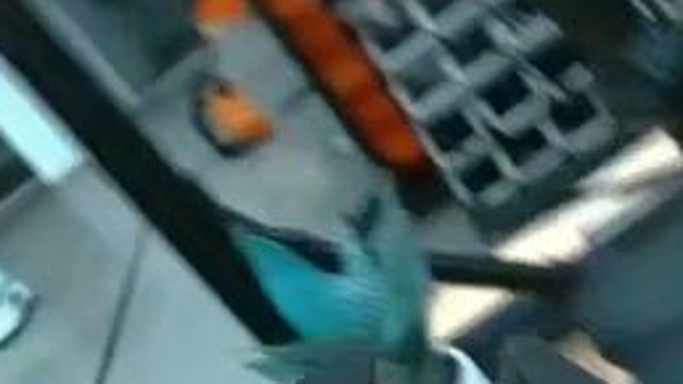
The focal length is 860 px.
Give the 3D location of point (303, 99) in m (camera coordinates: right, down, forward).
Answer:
(-0.121, -0.292, 2.735)

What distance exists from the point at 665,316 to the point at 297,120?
2459mm

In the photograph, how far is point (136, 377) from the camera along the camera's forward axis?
10.930ft

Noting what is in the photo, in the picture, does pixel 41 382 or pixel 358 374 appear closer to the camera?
pixel 358 374

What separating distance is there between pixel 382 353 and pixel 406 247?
0.08 m

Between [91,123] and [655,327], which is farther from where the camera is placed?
[91,123]

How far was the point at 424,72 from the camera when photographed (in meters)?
2.28

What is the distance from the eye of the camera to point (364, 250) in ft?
1.92

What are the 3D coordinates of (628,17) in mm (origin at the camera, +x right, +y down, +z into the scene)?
(202, -122, 601)

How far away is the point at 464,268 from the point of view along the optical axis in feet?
2.12

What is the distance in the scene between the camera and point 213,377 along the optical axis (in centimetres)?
293.2

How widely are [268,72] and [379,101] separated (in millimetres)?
371

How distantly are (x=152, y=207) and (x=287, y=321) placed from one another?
0.13 m

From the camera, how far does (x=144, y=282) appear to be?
4123 millimetres

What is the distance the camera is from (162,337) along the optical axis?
3467 millimetres

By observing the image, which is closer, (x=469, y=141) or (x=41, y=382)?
(x=469, y=141)

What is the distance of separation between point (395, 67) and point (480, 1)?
0.27 metres

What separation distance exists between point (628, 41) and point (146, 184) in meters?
0.35

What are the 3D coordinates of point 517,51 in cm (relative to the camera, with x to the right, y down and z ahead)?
(46.0, -36.5, 224.4)

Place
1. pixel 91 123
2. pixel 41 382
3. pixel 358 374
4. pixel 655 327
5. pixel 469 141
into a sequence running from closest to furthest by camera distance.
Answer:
pixel 358 374, pixel 655 327, pixel 91 123, pixel 469 141, pixel 41 382

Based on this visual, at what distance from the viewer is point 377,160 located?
2.79m

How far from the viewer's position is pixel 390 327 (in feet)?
1.84

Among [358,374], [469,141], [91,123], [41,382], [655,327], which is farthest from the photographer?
[41,382]
